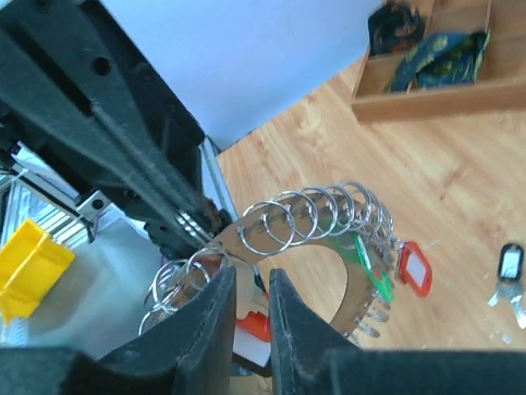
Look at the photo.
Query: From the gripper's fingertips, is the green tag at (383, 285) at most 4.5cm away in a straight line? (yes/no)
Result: no
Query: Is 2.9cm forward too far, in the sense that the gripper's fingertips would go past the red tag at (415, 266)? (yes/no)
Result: no
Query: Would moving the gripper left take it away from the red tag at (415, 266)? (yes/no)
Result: yes
